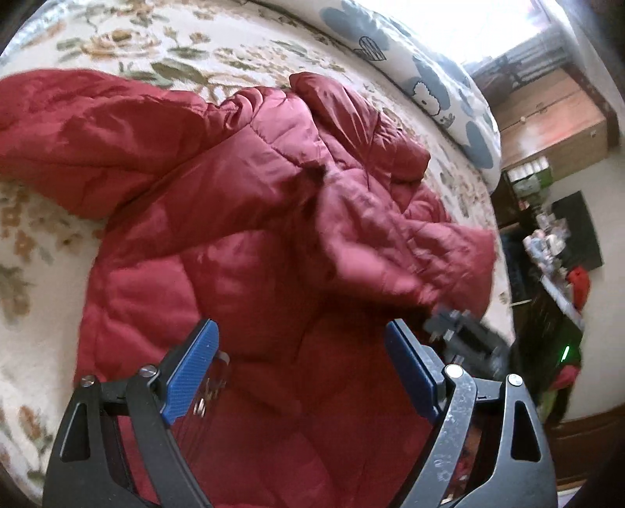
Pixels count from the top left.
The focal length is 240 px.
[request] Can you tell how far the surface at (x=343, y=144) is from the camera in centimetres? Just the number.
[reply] 27
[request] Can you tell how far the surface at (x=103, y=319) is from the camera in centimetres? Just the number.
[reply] 10
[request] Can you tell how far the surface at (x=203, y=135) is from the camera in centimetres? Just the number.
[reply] 13
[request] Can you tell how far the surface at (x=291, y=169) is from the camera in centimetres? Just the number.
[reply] 18
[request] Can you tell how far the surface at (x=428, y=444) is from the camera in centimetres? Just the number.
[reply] 4
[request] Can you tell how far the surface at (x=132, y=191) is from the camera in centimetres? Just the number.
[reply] 12
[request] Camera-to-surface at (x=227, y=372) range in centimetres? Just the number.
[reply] 13
